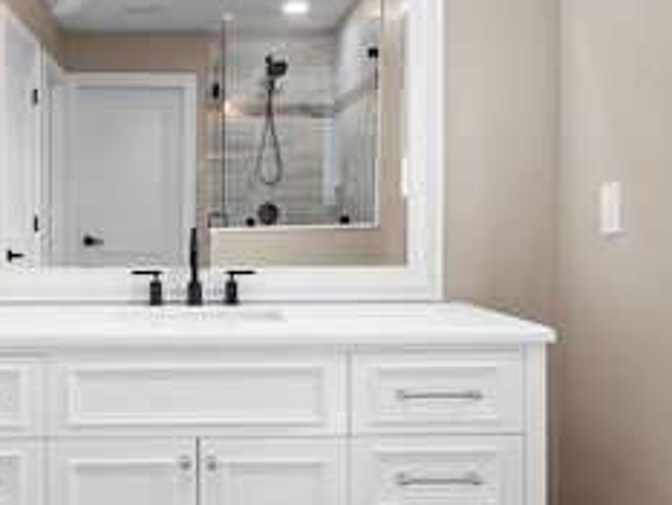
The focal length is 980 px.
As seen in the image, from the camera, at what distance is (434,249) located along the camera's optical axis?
108 inches

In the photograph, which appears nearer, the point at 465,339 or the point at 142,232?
the point at 465,339

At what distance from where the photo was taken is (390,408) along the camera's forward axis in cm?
210

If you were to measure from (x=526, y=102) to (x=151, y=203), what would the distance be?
1077 mm

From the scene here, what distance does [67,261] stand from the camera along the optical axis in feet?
8.58

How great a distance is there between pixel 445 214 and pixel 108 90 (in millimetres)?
993

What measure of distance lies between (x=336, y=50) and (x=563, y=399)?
1148 millimetres

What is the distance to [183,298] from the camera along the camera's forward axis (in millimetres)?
2665

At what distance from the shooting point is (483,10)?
9.09ft

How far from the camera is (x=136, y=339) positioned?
198 centimetres

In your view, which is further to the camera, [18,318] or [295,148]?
[295,148]

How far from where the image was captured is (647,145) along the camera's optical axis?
232 cm

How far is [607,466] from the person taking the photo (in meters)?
2.56

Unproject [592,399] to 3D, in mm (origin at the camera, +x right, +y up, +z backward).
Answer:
(643, -374, -2641)

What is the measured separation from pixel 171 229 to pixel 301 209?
36 centimetres

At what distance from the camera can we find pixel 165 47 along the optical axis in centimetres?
262

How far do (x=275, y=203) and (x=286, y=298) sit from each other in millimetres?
265

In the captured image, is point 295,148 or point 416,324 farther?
point 295,148

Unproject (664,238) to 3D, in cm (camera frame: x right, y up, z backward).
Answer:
(70, 3, -224)

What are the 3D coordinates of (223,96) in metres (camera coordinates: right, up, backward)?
(-0.31, 0.43, -2.65)

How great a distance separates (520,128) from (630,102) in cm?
45
